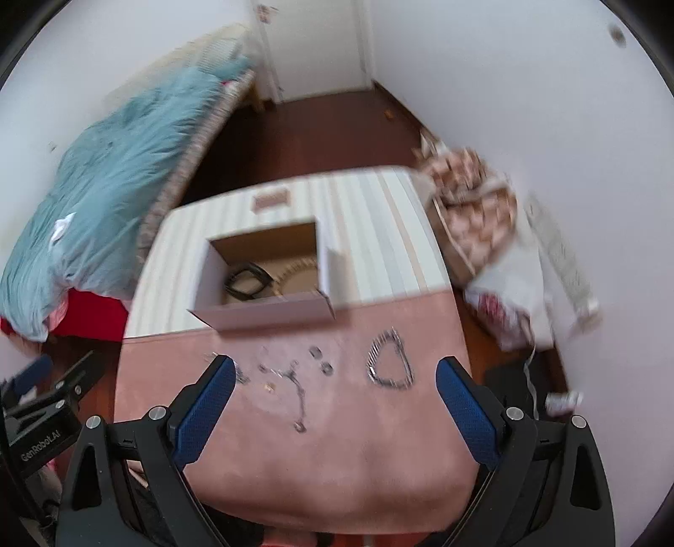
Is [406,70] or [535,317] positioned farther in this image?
[406,70]

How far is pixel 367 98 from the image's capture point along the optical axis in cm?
175.3

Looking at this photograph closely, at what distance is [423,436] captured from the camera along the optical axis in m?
0.251

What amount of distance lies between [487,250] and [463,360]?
18.96 inches

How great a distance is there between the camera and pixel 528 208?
2.084 ft

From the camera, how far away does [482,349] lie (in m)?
0.689

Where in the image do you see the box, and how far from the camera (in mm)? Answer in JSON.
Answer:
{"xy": [263, 313], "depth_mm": 315}

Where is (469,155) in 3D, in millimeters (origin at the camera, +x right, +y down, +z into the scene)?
(452, -439, 711)

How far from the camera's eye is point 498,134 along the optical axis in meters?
0.662

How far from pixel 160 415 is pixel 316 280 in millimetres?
316

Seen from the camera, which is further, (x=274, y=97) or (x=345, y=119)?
(x=274, y=97)

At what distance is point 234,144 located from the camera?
1591mm

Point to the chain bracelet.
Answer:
(390, 364)

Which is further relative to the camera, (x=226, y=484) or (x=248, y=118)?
(x=248, y=118)

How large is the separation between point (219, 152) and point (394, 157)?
1229mm

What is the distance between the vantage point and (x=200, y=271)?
0.326 meters

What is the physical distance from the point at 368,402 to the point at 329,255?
220 mm

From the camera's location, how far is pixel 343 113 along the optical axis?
160.9cm

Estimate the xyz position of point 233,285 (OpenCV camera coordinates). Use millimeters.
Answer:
(-160, -2, 386)
